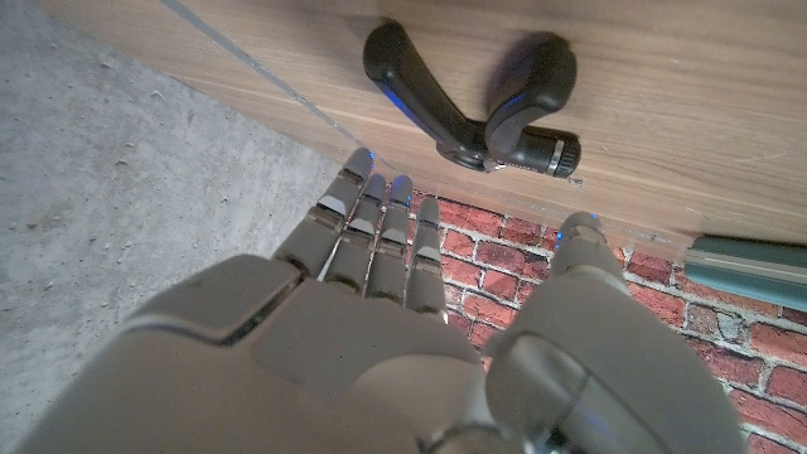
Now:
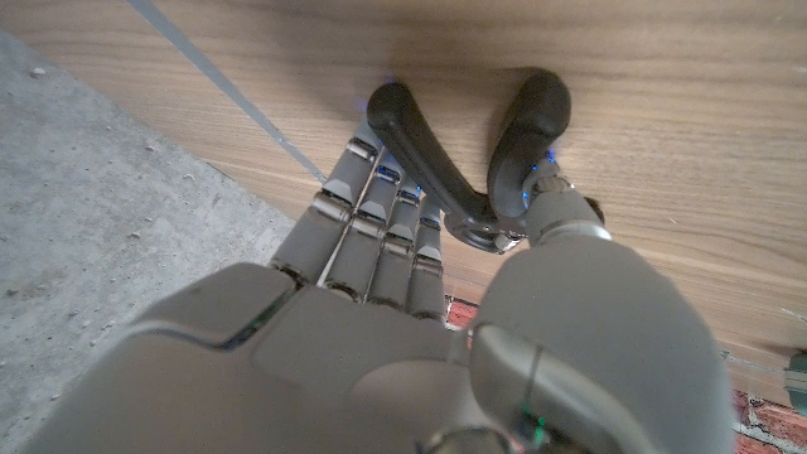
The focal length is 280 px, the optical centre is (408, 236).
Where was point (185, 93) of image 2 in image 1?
[140, 16]
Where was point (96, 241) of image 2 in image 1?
[88, 172]
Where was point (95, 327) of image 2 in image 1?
[116, 248]
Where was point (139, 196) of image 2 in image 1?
[112, 121]
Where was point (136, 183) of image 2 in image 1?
[105, 107]
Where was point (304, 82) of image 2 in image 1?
[274, 22]
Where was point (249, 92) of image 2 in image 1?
[214, 23]
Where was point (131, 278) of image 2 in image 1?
[132, 202]
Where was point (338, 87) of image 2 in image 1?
[309, 30]
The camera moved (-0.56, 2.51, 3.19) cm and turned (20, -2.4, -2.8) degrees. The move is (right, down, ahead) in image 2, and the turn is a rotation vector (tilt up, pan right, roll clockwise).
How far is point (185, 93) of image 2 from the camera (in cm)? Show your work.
In image 1: (140, 16)
Lens distortion: small, but non-square pixels can throw off triangulation
Estimated depth ≈ 21.3 cm
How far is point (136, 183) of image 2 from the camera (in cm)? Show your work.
In image 1: (105, 107)
Lens distortion: small, but non-square pixels can throw off triangulation
Estimated depth ≈ 32.4 cm
